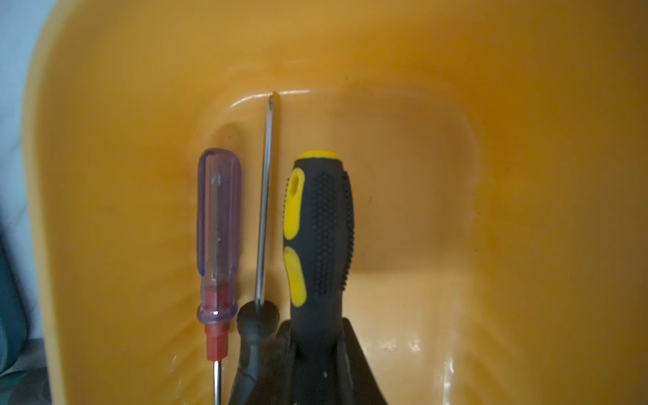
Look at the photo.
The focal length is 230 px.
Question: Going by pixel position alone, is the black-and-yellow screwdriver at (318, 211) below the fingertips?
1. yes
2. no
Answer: 2

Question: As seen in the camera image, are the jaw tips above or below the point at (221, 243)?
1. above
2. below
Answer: 2

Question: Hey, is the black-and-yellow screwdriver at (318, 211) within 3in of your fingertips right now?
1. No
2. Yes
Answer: 2

